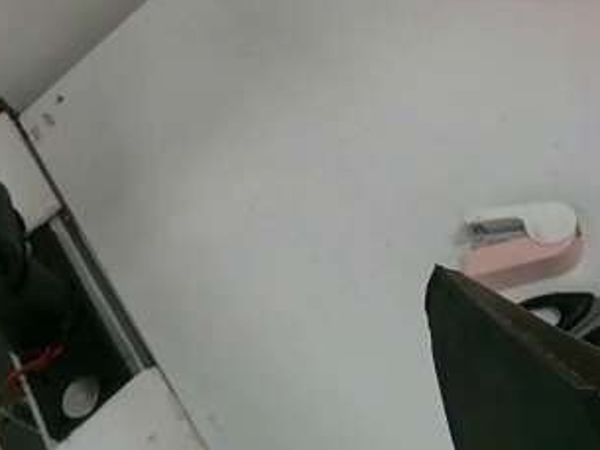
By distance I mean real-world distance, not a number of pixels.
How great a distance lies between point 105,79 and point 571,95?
438mm

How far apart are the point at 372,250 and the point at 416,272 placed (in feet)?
0.112

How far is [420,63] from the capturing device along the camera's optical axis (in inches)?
21.98

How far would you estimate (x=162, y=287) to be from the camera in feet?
1.830

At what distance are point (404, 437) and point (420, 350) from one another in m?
0.049

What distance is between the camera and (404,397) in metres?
0.433

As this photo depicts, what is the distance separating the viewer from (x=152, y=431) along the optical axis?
49.5cm

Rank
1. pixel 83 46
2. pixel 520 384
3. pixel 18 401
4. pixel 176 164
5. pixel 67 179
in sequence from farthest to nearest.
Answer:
pixel 83 46, pixel 67 179, pixel 176 164, pixel 18 401, pixel 520 384

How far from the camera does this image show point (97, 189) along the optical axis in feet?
2.138

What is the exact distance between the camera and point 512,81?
0.513 metres

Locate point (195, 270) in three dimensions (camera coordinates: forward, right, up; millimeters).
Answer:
(552, -75, -32)

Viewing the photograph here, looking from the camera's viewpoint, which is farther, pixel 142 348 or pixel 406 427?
pixel 142 348

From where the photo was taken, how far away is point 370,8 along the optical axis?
2.013 feet

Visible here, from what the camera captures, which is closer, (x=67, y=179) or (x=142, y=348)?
(x=142, y=348)

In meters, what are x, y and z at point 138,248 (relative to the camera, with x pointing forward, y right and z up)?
(0.590, -0.124, -0.018)

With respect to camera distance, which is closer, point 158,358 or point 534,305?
point 534,305

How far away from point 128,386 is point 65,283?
106 millimetres

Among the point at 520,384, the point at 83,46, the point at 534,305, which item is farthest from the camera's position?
the point at 83,46

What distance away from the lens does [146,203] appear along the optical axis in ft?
2.015

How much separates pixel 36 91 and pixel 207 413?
0.476 meters

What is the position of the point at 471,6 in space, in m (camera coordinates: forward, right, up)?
(0.564, 0.122, 0.157)

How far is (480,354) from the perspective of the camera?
0.122m

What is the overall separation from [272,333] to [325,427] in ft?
0.246
